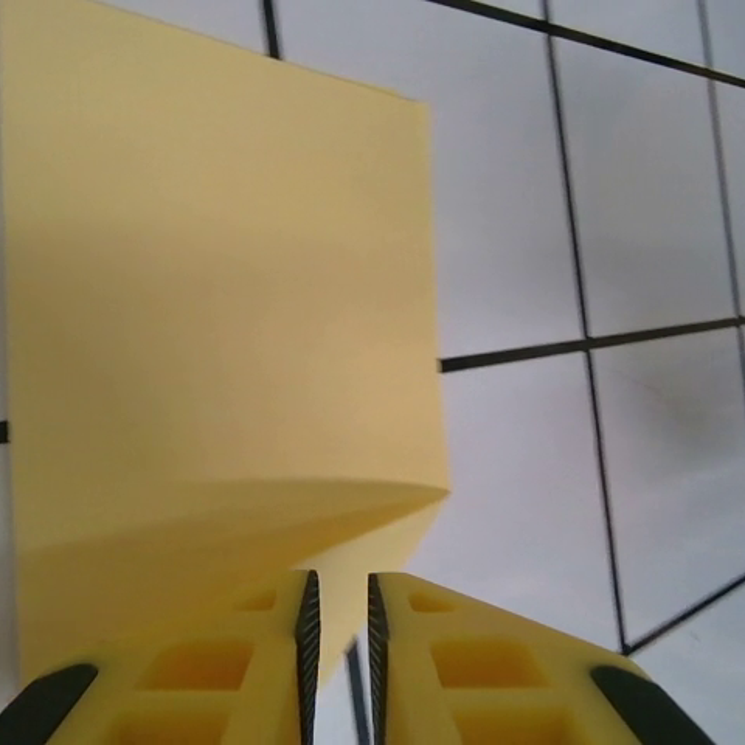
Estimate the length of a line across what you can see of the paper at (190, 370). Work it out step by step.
Actual size ~ 9.8 cm
Edges: (6, 376), (436, 363)
Size in pixels = sqrt((436 - 6)**2 + (376 - 363)**2) = 430 px
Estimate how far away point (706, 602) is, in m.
0.22
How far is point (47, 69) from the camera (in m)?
0.11
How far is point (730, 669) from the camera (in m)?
0.23
